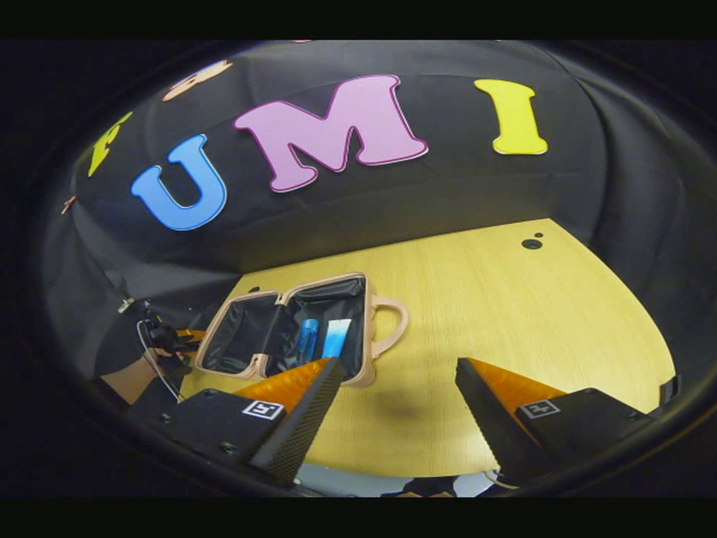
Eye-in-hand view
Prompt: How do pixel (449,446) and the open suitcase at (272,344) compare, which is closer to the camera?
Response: Pixel (449,446) is in front.

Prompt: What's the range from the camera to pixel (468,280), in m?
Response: About 0.475 metres.

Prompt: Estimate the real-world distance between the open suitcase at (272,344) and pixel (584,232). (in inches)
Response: They're about 42.3 inches apart.

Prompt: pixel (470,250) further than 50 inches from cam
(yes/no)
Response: No

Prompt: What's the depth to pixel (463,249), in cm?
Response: Somewhere near 56.1 centimetres.

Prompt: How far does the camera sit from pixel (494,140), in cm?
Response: That's 40.2 centimetres.

